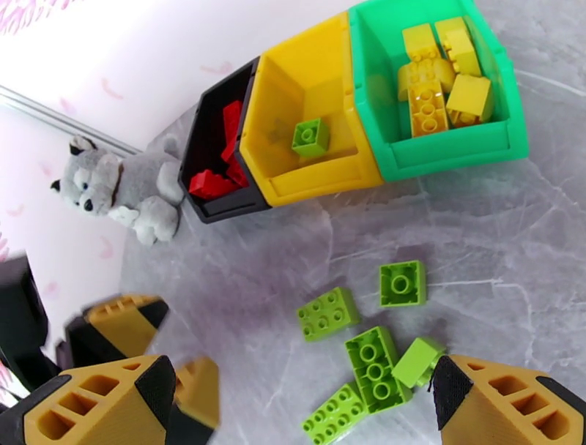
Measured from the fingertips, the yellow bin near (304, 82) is 35.1 cm away.
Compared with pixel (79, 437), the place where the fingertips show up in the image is higher.
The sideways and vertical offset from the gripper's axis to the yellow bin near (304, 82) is 0.1 cm to the right and 7.7 cm up.
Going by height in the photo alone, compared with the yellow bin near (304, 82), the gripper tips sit lower.
